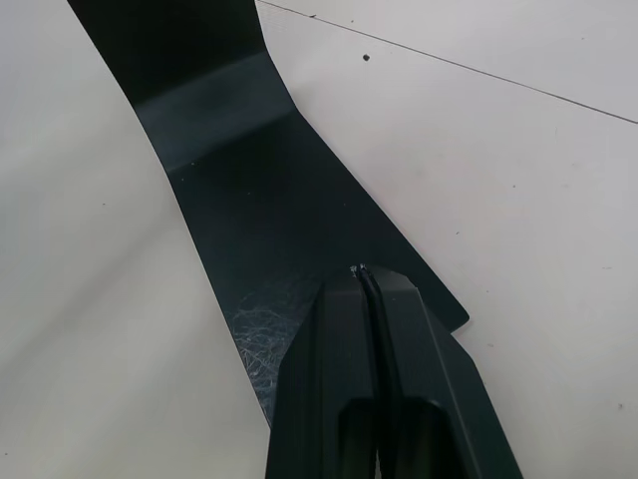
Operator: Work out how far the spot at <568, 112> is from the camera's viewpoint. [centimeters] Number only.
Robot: 13.6
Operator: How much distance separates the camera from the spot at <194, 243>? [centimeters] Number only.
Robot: 12.2
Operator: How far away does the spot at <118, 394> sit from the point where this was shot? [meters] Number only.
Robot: 0.099
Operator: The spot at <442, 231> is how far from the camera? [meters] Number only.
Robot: 0.110
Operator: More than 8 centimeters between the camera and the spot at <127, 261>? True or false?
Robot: True.
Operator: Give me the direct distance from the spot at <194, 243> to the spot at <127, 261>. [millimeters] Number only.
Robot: 20
